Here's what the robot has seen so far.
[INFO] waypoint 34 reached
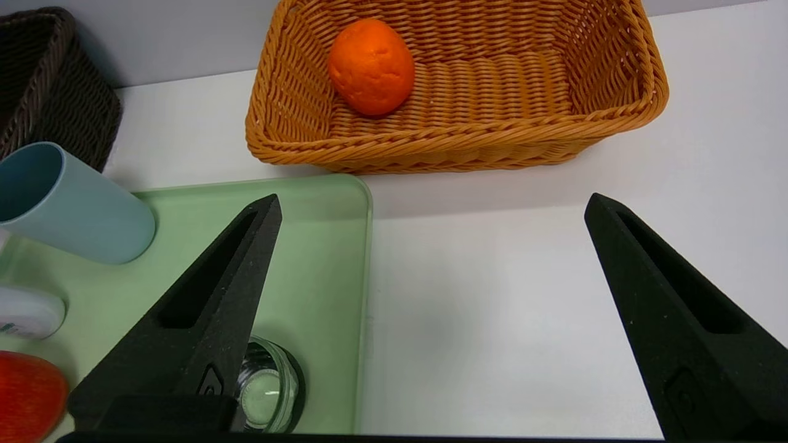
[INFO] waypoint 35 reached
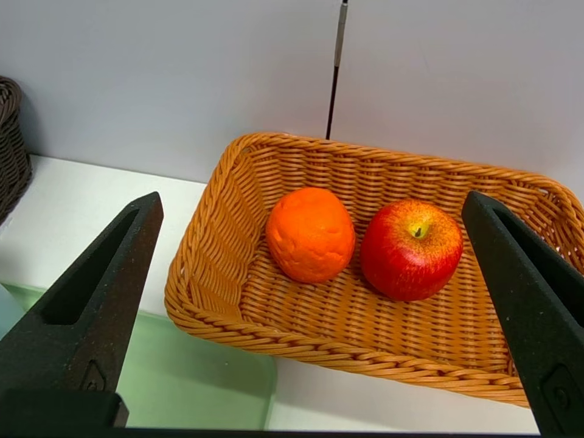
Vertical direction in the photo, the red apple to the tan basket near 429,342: down.
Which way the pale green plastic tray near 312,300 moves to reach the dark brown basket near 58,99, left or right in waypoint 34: left.
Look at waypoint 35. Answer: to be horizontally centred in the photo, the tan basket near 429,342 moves left.
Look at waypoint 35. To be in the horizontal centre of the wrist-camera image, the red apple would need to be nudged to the left.
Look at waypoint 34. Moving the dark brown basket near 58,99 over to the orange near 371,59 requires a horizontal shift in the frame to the right.
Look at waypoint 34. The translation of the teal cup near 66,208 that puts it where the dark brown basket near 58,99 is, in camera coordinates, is 70 mm left, 106 mm up and 75 mm forward.
